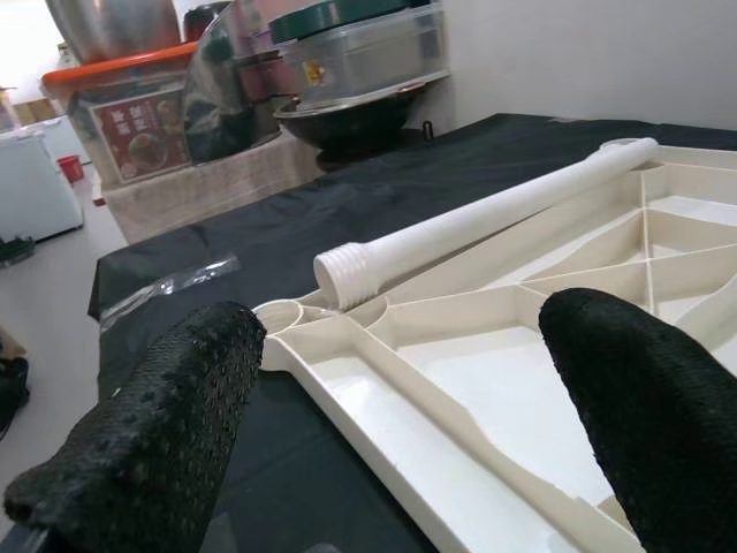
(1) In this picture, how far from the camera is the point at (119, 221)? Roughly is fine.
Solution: 43 in
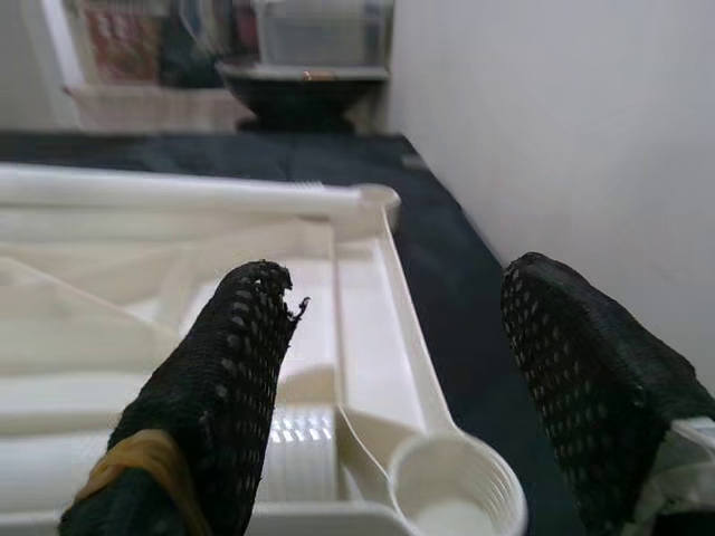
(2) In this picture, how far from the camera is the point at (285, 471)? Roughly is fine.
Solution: 7 in
